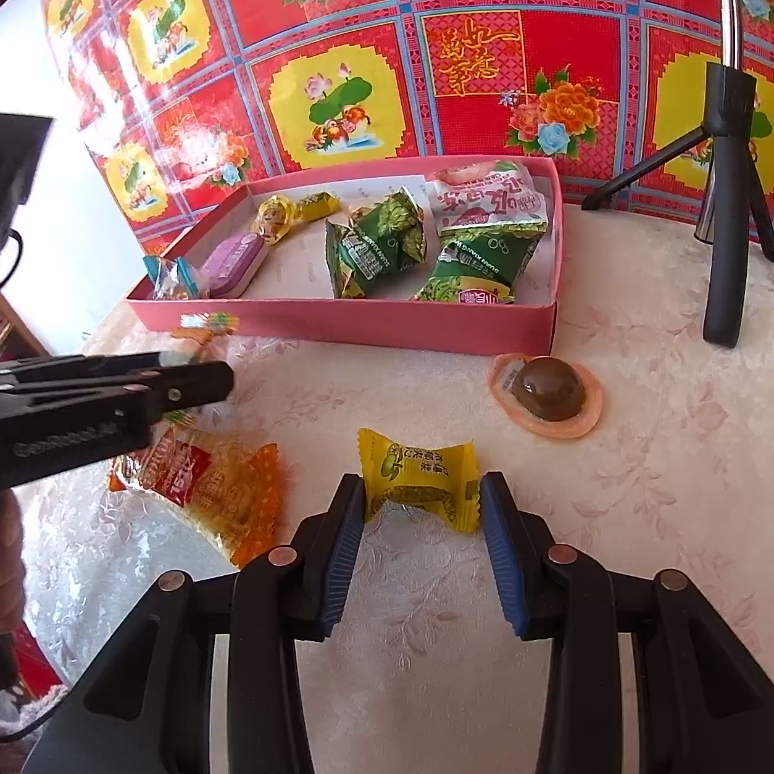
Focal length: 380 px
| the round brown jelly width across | 2.8 cm. |
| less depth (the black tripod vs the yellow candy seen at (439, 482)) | The yellow candy. |
